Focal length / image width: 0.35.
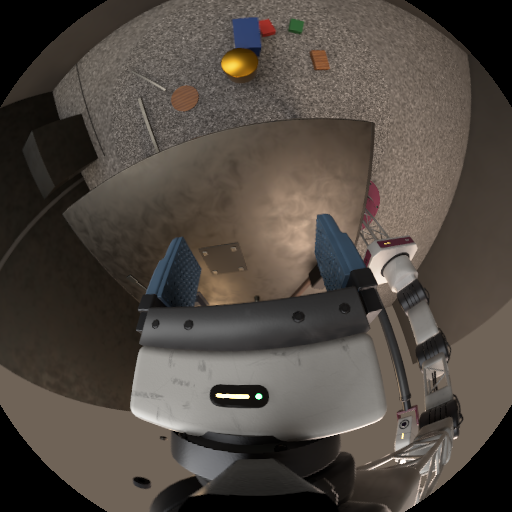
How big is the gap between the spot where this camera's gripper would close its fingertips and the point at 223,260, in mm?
496

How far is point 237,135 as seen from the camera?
33.4cm

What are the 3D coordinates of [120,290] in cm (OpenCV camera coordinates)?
(-135.0, 34.4, 139.7)

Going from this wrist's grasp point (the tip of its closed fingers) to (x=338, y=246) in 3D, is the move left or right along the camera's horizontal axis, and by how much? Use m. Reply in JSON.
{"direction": "right", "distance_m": 0.048}

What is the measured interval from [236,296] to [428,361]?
870 mm

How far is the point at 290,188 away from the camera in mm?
434

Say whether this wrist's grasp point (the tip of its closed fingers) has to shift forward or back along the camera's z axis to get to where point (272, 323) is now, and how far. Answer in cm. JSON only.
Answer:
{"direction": "back", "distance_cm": 7.1}

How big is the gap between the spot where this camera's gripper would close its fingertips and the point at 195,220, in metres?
0.416

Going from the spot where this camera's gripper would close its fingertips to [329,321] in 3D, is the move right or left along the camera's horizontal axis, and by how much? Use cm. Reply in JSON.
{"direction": "right", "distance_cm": 2.9}

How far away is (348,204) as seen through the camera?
46.3cm

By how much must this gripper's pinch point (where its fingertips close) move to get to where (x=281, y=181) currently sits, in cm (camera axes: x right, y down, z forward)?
(6.7, -17.9, 28.9)

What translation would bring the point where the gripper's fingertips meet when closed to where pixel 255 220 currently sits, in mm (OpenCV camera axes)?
(2, -93, 374)

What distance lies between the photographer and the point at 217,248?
572 mm

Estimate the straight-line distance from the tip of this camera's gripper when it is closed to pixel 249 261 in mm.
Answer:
498

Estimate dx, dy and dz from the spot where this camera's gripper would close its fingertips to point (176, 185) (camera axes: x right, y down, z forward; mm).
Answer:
(-206, -177, 281)

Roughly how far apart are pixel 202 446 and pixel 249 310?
5.3cm

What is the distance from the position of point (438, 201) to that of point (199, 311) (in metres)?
2.427

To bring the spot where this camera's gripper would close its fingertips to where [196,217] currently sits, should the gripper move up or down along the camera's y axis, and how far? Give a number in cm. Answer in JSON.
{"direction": "up", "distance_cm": 10.3}

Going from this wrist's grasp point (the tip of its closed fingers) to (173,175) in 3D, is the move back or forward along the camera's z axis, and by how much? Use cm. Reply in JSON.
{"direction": "forward", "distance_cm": 26.0}

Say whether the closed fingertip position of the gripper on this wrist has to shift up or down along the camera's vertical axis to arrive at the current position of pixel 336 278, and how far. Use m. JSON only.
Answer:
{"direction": "down", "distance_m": 0.020}
